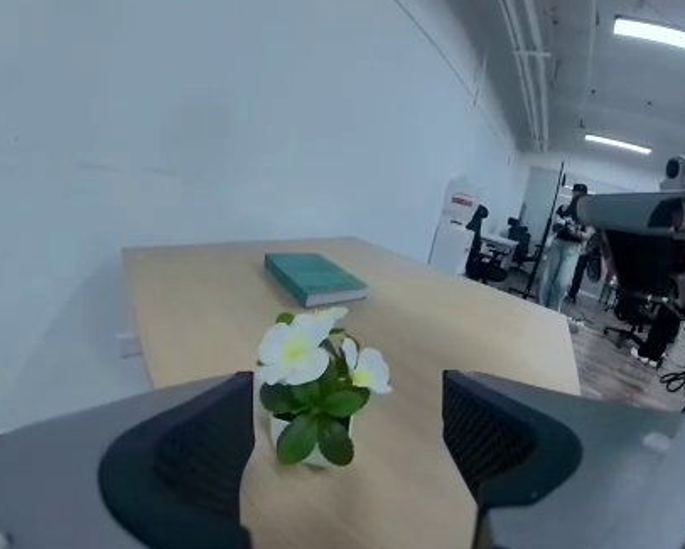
1. The plant at (314, 394) — depth? Report lengths in meters.
0.16
2. Depth check: which is nearer the camera, the spot at (539, 120) or the spot at (414, 114)?
spot at (414, 114)
3. Work out how far the spot at (378, 208) is from the camera's viewpoint. Report lengths in meters.
1.43
4. Work out how far the spot at (414, 114) is from the plant at (314, 394). Report lengths in meters.
1.67
5. how much behind the spot at (464, 223) is the spot at (523, 156)
Report lengths in meters.
2.12
6. Find the depth of the spot at (184, 345). Report lengths in meters.
0.32
7. the depth at the spot at (284, 362)? Report lengths in meters.
0.17
